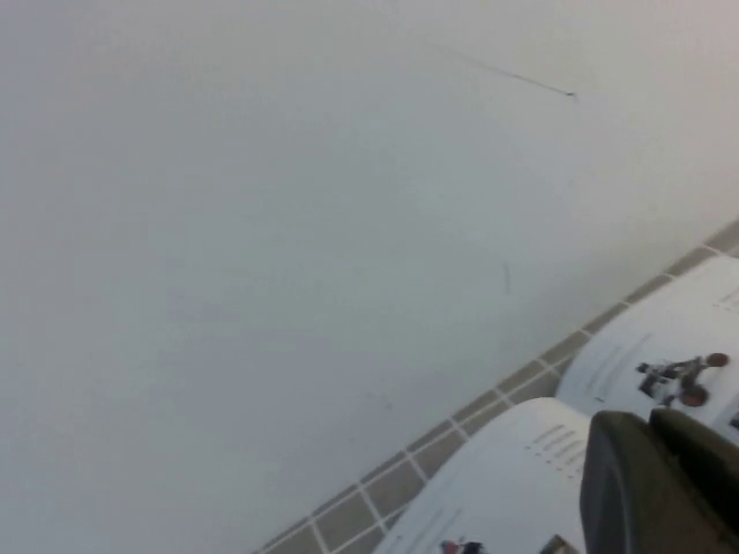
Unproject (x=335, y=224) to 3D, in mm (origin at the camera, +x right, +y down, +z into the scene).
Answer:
(-22, -44, 502)

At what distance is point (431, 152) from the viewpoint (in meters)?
0.513

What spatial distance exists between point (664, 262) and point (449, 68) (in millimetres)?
318

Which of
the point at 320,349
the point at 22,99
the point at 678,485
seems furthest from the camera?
the point at 320,349

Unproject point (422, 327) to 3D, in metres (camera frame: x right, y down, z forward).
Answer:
(0.047, 0.034, 0.579)

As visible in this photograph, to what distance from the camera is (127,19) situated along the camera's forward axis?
1.249 ft

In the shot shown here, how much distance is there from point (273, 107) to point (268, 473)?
294mm

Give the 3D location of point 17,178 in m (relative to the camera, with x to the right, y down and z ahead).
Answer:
(-0.193, -0.060, 0.389)

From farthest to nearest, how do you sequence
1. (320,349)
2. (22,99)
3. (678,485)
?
(320,349)
(22,99)
(678,485)

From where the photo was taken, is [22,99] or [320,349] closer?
[22,99]

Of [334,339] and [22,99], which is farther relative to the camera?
[334,339]

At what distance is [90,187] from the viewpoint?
16.18 inches

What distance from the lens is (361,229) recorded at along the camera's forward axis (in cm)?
51.3

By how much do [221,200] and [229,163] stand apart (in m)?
0.025

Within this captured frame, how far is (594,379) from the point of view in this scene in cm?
58.4

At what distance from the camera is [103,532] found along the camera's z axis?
1.708ft

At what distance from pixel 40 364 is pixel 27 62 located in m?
0.186

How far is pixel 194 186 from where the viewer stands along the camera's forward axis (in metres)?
0.439

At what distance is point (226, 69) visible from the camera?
416mm

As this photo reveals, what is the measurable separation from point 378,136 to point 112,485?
0.314m

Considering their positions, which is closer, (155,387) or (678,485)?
(678,485)

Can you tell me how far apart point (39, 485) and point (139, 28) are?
31.2cm

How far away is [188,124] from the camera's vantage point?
0.420 meters
